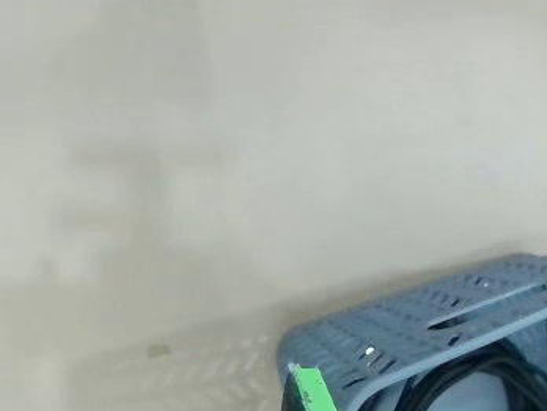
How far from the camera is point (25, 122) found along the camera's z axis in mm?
291

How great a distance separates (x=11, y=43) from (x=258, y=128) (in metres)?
0.149

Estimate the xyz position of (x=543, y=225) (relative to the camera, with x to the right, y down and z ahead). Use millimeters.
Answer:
(188, 14, 370)

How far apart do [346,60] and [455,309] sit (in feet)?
0.514

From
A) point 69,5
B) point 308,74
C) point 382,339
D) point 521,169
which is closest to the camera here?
point 382,339

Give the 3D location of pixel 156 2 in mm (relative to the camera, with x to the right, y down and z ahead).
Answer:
(-66, -114, 304)

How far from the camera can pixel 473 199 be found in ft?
1.166

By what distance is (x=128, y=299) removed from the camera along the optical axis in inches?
12.11

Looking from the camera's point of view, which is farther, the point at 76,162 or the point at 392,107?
the point at 392,107

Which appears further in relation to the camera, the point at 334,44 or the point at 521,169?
the point at 521,169

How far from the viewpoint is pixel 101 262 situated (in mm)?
303

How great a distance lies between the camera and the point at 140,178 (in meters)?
0.307

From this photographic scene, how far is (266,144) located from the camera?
0.322m

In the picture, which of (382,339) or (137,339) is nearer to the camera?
(382,339)

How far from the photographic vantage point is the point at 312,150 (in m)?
0.329

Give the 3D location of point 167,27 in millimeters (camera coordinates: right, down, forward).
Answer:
(-60, -99, 307)

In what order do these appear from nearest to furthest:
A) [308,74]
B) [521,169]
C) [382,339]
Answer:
[382,339] < [308,74] < [521,169]

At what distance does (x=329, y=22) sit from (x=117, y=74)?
5.00 inches

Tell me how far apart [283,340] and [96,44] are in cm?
19.9

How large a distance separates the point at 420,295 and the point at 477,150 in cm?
10.3

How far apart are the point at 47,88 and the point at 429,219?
23.9cm

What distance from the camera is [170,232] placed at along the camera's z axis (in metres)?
0.312

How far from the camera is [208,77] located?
313 mm
